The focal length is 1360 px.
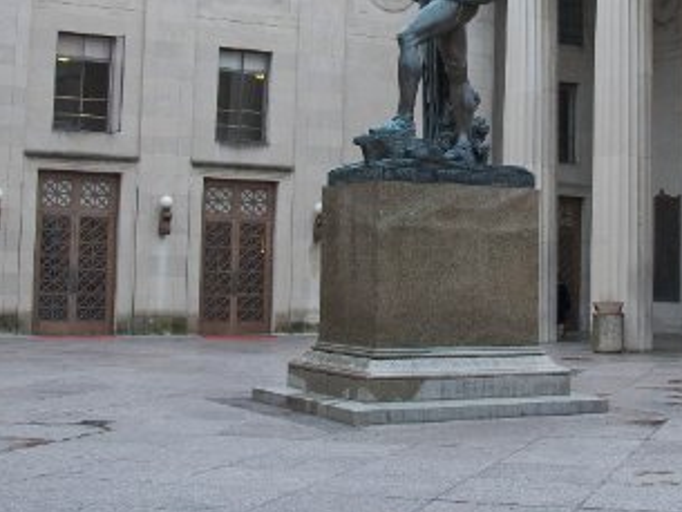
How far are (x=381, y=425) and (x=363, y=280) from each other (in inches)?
61.3

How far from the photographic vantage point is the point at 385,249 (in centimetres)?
1376

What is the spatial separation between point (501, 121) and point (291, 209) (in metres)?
5.87

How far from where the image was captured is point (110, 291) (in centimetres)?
3121

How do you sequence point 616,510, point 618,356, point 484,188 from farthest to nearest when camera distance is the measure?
point 618,356, point 484,188, point 616,510

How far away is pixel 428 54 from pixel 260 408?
4.24m

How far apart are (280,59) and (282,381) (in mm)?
15666

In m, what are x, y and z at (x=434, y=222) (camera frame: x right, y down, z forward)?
(0.97, -0.34, 13.96)

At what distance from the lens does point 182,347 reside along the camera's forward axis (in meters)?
27.3

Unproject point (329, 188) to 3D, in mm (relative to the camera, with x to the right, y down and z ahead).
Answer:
(-111, -714, 14481)

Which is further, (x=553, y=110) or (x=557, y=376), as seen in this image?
(x=553, y=110)

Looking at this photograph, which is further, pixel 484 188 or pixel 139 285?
pixel 139 285

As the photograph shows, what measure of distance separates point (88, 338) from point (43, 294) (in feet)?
5.00

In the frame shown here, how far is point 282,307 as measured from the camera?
1283 inches

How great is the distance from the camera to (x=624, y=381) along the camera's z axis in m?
20.2

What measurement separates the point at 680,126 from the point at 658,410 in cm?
2045

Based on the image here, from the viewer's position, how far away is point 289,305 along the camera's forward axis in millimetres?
32641

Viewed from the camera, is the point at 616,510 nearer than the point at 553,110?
Yes

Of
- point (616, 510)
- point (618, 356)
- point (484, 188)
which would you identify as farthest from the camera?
point (618, 356)

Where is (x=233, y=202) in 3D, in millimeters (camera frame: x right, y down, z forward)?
(-2493, -1286, 32497)

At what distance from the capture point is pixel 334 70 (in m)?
33.2

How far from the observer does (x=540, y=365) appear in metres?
14.4

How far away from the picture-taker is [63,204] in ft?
102
